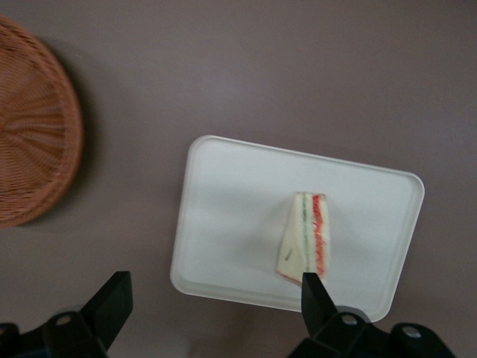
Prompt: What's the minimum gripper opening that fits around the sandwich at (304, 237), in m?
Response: 0.078 m, roughly.

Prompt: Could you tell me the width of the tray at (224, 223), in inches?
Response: That'd be about 10.5 in.

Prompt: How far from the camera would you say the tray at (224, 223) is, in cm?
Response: 46.5 cm or so.

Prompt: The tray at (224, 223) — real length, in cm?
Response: around 38.0 cm

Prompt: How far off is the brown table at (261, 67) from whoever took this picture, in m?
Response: 0.428 m.

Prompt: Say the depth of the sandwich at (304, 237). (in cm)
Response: 47.1 cm.

